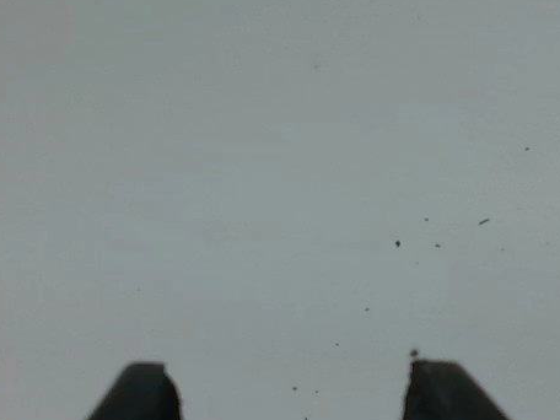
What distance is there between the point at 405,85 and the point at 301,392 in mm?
124

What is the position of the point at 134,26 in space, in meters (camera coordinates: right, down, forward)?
(-0.055, -0.070, 0.418)

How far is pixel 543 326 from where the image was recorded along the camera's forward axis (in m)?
0.29

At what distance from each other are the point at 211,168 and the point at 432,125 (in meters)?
0.07

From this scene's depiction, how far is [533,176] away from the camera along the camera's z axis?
32.6 cm

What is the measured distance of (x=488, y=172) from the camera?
13.00 inches

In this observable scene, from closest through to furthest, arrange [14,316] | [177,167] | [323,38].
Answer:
1. [14,316]
2. [177,167]
3. [323,38]

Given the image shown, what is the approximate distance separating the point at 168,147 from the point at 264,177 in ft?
0.12

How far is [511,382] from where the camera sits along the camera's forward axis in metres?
0.28

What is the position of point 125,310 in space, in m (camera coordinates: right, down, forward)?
(-0.044, 0.028, 0.316)

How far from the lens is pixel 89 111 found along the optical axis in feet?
1.26

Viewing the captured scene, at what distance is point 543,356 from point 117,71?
0.631 feet

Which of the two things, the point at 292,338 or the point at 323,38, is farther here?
the point at 323,38

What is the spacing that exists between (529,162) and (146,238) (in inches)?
4.61

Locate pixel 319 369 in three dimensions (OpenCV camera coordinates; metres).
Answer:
(0.010, 0.041, 0.290)

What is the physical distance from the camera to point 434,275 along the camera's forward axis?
0.31m

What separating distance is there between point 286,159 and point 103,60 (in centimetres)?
9.5

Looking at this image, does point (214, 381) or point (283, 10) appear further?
point (283, 10)

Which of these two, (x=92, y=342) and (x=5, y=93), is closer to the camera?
(x=92, y=342)

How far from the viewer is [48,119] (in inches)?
15.21

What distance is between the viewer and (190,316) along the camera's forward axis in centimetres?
31.1

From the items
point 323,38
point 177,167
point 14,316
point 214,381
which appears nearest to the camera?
point 214,381

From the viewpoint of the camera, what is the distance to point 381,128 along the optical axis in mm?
353
